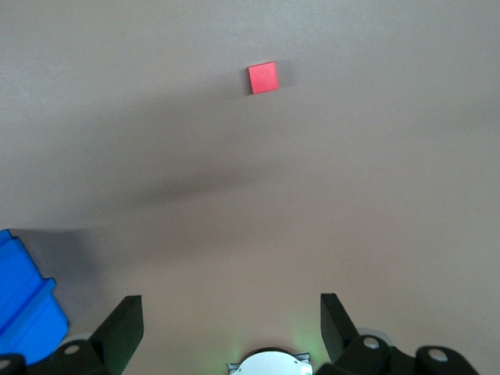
The width of the red cube is 0.04 m.
Between the blue bin and the red cube, the one that comes first in depth is the red cube.
